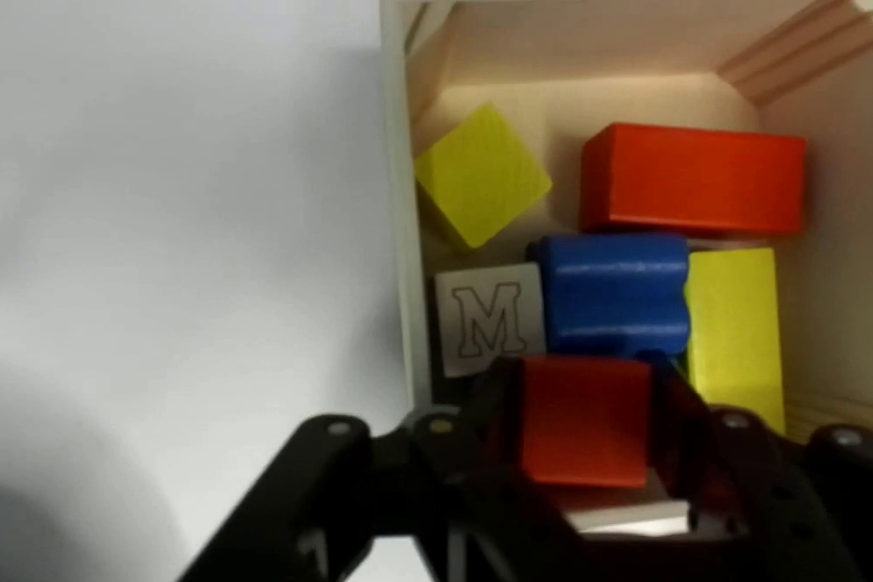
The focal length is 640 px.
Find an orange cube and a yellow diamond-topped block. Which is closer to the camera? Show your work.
Orange cube: pixel (586, 420), depth ≈ 15.5 cm
Yellow diamond-topped block: pixel (482, 176), depth ≈ 19.0 cm
Compare the depths: 15.5 < 19.0
Closer to the camera: orange cube
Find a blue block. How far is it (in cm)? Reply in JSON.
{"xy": [615, 294], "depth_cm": 18.6}
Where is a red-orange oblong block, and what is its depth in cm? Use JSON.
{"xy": [695, 180], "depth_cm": 19.0}
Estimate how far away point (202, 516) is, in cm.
20.6
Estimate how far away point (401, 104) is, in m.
0.157
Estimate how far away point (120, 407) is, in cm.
20.3
